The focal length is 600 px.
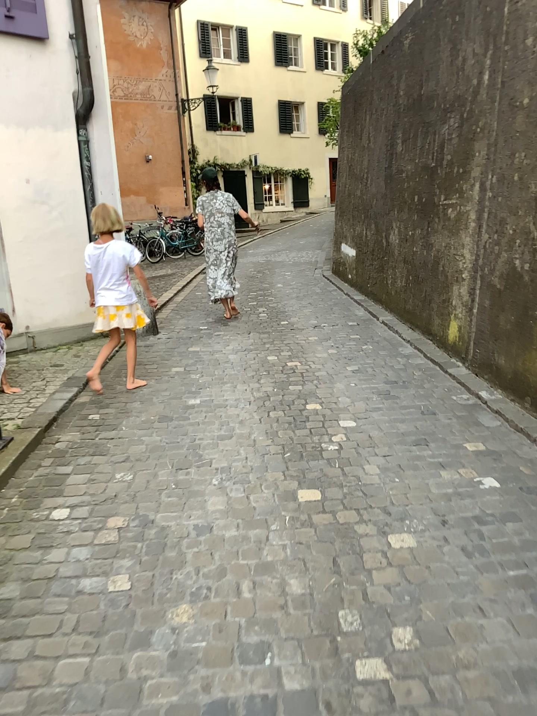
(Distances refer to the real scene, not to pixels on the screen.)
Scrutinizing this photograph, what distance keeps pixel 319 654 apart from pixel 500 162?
3.35 meters

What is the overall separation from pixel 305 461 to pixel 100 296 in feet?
6.19

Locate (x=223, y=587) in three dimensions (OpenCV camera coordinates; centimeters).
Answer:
(-17, 83, 216)

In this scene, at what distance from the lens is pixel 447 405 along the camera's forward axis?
383 cm

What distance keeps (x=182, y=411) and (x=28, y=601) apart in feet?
5.93

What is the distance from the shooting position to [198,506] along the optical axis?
106 inches

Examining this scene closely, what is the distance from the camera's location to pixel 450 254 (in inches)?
187

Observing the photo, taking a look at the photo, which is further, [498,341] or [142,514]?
[498,341]

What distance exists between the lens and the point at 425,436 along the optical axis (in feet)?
11.1

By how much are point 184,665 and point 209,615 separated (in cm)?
22

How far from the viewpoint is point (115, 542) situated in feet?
8.00

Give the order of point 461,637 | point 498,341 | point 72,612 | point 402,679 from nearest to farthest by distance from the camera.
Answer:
point 402,679, point 461,637, point 72,612, point 498,341

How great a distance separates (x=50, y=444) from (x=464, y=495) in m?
2.20

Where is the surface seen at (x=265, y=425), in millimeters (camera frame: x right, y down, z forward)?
(-23, 415, 3582)

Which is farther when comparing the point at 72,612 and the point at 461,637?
the point at 72,612

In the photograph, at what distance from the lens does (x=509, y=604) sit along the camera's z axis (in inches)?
80.1

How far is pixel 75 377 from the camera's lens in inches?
173

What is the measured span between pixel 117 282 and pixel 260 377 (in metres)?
1.22

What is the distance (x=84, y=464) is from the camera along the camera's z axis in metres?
3.11

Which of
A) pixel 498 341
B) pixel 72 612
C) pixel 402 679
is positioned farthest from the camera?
pixel 498 341

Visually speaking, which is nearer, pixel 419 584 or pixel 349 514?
pixel 419 584

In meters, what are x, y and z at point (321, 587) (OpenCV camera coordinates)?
(0.19, 0.83, 2.14)

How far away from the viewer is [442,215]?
492 centimetres
